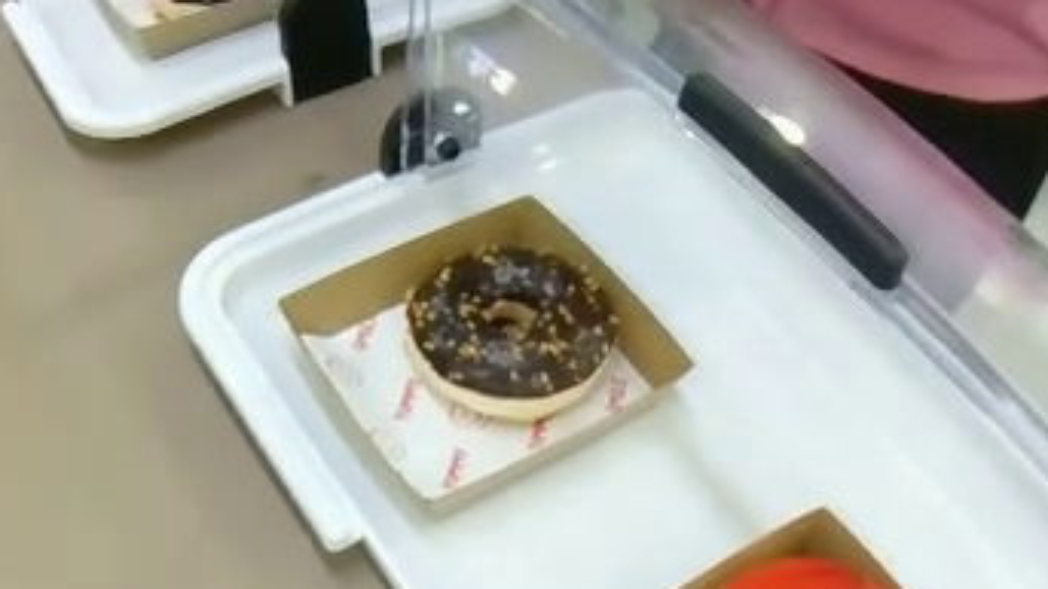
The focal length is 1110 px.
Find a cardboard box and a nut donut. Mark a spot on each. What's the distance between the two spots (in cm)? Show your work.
Cardboard box: at (481, 453), depth ≈ 48.3 cm
Nut donut: at (514, 331), depth ≈ 49.1 cm
Offset across the image ≈ 5.7 cm
Depth offset = 49.1 - 48.3 = 0.8 cm
Distance = sqrt(offset across the image^2 + depth offset^2) = sqrt(5.7^2 + 0.8^2) = 5.8 cm
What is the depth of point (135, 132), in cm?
58.4
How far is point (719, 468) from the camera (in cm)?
48.3
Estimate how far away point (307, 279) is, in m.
0.531
